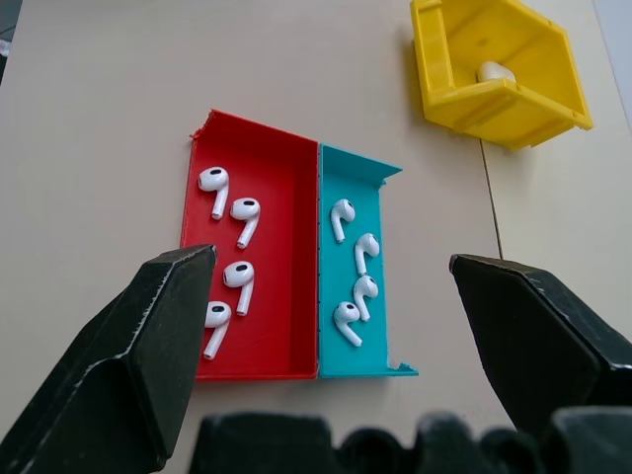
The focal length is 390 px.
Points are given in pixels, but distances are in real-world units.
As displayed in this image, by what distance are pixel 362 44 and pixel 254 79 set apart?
0.131 meters

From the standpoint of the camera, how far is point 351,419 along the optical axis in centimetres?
23.6

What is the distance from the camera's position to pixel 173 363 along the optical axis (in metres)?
0.071

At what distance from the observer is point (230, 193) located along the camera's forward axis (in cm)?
24.2

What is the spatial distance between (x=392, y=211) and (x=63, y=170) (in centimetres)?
22.0

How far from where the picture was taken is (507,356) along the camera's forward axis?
7.8 centimetres

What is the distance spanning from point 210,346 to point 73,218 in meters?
0.095

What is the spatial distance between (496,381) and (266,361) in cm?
15.9

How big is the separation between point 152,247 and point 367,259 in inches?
5.65

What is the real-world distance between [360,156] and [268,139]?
67 mm

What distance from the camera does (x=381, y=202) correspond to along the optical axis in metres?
0.305

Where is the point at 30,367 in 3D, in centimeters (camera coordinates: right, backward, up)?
(-12.4, -17.0, -5.8)

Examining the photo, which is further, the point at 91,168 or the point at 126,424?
the point at 91,168

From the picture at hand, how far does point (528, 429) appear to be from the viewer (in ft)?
0.236

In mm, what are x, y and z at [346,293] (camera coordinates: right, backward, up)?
(23, -263, -39)

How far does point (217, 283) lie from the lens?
0.223 metres

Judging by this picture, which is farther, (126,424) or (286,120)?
(286,120)

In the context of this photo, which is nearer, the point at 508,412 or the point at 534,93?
the point at 508,412

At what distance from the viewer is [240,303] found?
8.67 inches

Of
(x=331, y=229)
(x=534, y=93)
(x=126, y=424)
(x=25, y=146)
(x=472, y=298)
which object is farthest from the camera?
(x=534, y=93)

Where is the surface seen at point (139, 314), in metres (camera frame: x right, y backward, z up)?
(-0.028, -0.063, -0.013)

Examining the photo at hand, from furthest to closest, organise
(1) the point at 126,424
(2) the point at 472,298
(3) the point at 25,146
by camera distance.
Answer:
(3) the point at 25,146
(2) the point at 472,298
(1) the point at 126,424

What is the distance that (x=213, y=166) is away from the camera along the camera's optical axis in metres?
0.242
